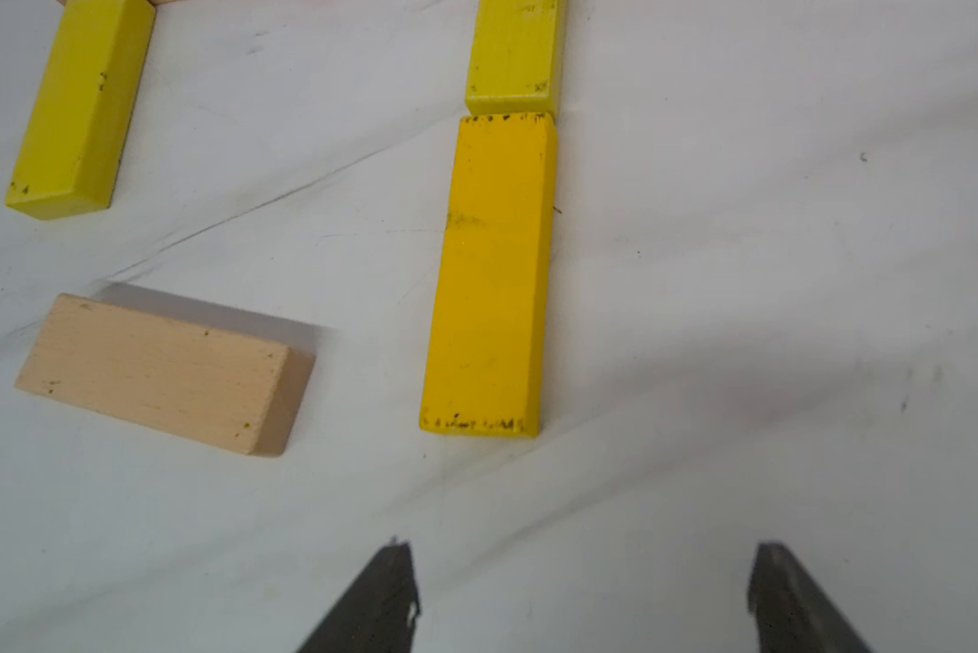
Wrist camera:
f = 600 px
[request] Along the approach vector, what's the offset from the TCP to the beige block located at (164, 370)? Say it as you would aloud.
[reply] eight centimetres
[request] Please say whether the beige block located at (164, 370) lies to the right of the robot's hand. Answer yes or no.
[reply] no
